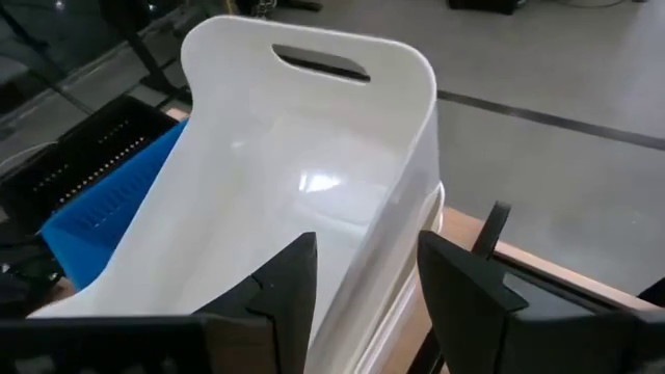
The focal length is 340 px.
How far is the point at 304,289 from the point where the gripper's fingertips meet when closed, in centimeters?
3.4

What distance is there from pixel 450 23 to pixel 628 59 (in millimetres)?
1064

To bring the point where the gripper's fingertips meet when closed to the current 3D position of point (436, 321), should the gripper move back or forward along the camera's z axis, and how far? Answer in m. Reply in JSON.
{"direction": "back", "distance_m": 0.019}

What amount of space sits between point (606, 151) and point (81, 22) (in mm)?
3975

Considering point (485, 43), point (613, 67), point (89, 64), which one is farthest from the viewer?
point (89, 64)

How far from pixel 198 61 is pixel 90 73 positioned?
3.55 metres

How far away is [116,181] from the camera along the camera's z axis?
0.29 meters

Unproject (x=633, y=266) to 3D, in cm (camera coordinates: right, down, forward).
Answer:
(100.1, 27.3, 113.6)

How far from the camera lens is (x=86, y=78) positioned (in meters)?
2.86

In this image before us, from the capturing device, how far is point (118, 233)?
30.1 cm

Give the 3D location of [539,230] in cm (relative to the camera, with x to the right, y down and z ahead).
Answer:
(76.6, 16.7, 127.9)

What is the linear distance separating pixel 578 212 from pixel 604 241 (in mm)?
137

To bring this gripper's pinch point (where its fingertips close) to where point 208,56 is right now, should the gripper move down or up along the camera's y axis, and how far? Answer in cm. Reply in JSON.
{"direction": "up", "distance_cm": 9.0}

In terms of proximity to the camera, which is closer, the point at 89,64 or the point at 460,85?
the point at 460,85

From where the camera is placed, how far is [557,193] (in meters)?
1.36

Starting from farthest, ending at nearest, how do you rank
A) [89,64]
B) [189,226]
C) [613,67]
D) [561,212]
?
[89,64], [613,67], [561,212], [189,226]

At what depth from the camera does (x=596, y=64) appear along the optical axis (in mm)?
1805

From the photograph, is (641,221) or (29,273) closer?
(29,273)

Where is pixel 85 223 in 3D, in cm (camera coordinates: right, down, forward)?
(-21.5, 3.2, 28.2)

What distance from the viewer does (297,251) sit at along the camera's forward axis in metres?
0.09

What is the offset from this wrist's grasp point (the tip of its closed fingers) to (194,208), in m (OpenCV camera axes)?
(-0.103, -0.005, 0.105)

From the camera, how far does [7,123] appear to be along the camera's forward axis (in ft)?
8.60

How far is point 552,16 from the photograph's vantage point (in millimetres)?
2173

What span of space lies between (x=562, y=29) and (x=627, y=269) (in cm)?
161.4

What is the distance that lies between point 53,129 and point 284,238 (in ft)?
10.14

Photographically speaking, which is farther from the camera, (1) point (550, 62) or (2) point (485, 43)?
(2) point (485, 43)

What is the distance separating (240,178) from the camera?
8.73 inches
